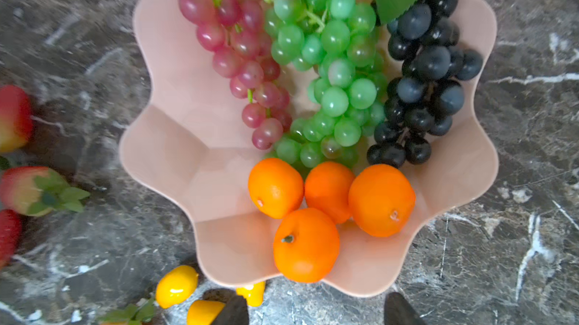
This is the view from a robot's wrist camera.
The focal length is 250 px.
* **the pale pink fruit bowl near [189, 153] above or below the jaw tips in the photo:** above
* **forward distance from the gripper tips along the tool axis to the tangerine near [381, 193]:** 6.7 cm
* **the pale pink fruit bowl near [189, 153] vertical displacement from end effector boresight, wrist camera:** 1.1 cm up
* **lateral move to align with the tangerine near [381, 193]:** 4.2 cm to the right
